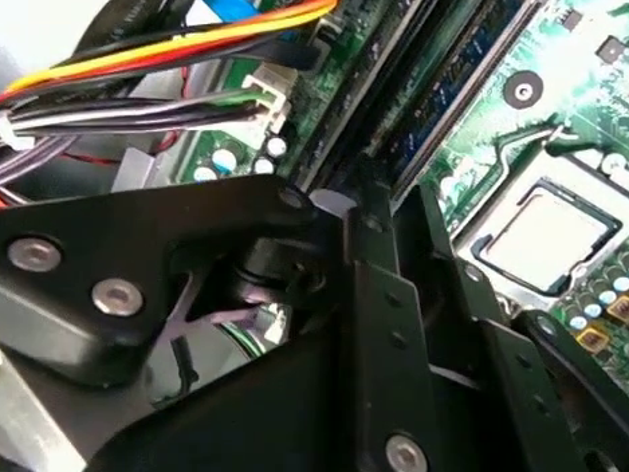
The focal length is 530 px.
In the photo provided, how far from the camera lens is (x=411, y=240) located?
0.143 meters

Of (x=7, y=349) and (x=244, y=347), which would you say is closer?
(x=7, y=349)

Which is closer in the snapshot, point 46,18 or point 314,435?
point 314,435

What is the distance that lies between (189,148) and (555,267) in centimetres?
13.6

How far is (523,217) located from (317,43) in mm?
91

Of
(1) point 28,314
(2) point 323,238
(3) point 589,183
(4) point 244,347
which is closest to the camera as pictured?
(1) point 28,314

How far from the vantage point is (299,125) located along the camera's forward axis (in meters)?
0.170

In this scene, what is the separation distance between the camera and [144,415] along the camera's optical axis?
74 millimetres

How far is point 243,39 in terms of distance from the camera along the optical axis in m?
0.117

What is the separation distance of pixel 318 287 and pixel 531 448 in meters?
0.054

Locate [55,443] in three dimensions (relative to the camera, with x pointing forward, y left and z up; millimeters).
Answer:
(69, 33, -26)

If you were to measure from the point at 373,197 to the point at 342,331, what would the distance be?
5.7cm

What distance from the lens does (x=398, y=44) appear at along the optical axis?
0.486ft

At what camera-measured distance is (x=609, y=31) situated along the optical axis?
0.476ft

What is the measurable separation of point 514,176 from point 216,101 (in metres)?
0.097

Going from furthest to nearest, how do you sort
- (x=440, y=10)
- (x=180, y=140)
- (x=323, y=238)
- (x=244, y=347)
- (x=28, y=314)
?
(x=244, y=347), (x=180, y=140), (x=440, y=10), (x=323, y=238), (x=28, y=314)

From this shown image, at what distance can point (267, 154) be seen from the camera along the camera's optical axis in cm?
16.9

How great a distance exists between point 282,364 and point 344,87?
10.2cm

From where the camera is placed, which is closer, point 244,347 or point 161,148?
point 161,148

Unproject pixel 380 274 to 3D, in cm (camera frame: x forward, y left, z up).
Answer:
(10.0, -1.2, -0.7)

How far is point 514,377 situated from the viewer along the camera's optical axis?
0.088 meters

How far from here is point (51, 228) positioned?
0.080m

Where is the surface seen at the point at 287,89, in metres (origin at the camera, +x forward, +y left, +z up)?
(0.150, 0.007, 0.041)
